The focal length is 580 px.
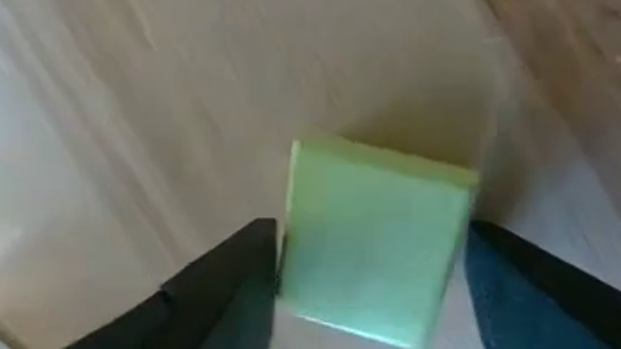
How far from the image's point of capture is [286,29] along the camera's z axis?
0.337 feet

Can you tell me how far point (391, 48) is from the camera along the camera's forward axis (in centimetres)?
9.9

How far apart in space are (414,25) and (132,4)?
0.053m

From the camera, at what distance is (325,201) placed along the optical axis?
0.308 feet

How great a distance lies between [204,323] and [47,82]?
0.077 meters

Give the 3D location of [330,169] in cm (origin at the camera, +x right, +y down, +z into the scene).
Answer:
(0.3, -0.1, 9.1)

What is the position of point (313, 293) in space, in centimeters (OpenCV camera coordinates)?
(0.1, 2.1, 10.2)

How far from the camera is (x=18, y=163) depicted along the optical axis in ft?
0.429

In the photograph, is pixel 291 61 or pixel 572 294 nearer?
pixel 572 294

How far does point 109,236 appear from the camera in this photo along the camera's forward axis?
0.433ft

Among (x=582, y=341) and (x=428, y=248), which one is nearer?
(x=582, y=341)

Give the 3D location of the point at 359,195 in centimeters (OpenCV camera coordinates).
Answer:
(0.8, 0.3, 9.1)

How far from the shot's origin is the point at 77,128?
0.403ft

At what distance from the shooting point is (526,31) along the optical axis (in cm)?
9.2

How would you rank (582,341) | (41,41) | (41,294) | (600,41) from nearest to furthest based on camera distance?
(582,341) → (600,41) → (41,41) → (41,294)

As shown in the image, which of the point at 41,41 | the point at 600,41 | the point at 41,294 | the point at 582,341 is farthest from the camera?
the point at 41,294

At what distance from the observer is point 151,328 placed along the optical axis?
6.6 centimetres

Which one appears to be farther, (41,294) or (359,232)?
(41,294)

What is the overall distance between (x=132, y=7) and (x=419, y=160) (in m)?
0.062

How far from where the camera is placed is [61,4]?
11.2 cm

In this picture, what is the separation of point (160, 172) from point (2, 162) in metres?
0.040
